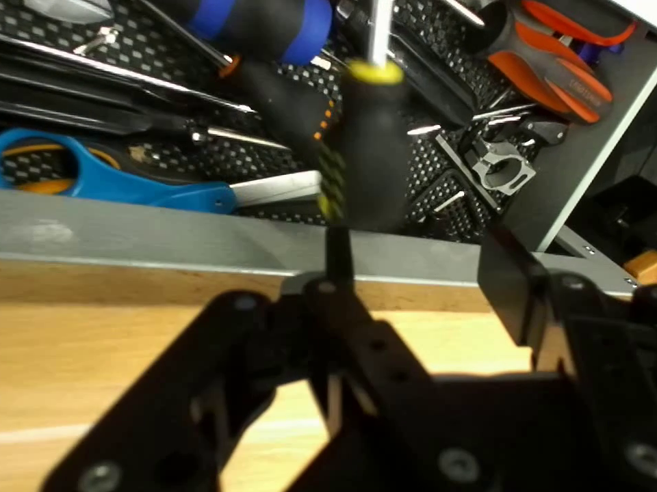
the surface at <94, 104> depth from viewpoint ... 8.4 inches
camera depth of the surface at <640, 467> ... 2.5 inches
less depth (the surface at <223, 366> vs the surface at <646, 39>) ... the surface at <223, 366>
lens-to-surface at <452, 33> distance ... 10.1 inches
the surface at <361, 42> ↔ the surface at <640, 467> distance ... 8.6 inches
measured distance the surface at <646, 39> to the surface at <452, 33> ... 4.2 inches
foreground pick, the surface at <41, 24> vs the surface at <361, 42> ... the surface at <41, 24>
